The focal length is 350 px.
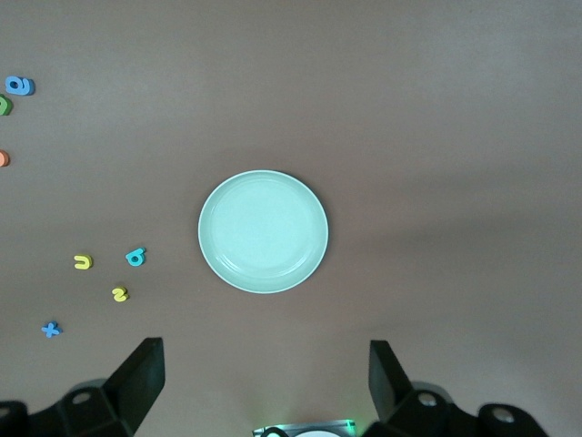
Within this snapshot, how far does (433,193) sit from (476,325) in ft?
0.84

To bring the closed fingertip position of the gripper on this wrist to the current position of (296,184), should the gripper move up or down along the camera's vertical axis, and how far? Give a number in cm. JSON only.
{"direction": "up", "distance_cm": 11.3}

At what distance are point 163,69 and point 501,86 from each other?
485 millimetres

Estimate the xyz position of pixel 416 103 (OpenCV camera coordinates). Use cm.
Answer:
(17.8, -16.9, 50.9)

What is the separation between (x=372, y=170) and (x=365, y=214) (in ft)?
0.23

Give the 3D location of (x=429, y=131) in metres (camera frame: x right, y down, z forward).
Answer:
(0.202, -0.131, 0.520)

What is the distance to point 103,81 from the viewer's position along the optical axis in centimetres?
50.0

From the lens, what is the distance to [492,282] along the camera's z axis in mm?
589

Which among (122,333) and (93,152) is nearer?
(93,152)

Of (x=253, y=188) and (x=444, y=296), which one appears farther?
(x=444, y=296)

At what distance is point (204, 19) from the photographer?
47.8 centimetres

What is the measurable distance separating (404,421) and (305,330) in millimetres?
538

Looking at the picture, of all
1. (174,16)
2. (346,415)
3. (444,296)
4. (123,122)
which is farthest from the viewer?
(346,415)

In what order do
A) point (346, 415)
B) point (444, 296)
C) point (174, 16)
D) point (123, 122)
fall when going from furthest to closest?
point (346, 415), point (444, 296), point (123, 122), point (174, 16)

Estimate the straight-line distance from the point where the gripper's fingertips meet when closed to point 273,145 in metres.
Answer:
0.40

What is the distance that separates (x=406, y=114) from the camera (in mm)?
513

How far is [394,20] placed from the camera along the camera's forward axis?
47.8cm

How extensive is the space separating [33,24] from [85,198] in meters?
0.25

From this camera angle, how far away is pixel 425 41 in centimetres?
48.6

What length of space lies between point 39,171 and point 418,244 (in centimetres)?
60.6

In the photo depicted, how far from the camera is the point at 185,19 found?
0.48 m

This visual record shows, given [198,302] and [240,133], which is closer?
[240,133]

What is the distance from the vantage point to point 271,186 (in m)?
0.54

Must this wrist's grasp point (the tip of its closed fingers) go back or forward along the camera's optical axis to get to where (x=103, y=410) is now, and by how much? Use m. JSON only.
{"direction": "back", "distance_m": 0.062}

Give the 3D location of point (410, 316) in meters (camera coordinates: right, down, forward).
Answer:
(0.203, 0.167, 0.607)

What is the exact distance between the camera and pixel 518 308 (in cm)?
60.3

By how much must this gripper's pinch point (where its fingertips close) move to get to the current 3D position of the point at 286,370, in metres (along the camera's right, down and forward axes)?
(-0.001, 0.215, 0.475)
